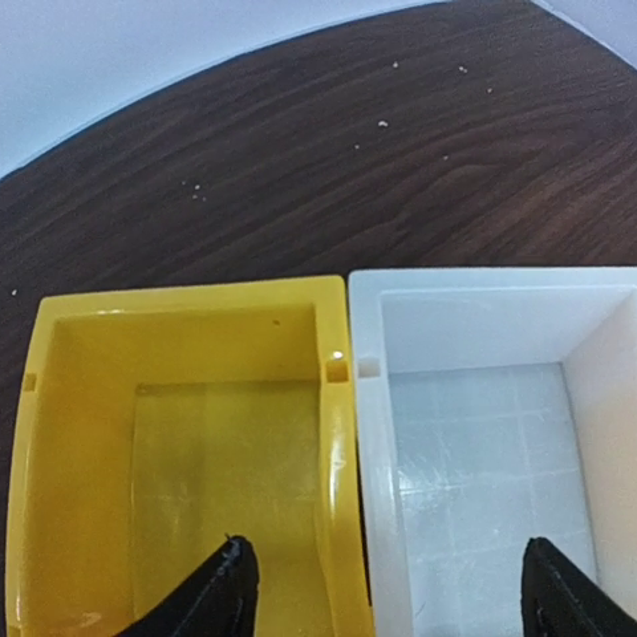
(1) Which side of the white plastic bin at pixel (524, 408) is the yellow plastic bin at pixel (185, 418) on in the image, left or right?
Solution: Left.
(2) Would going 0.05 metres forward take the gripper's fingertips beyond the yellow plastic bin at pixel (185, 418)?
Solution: No.
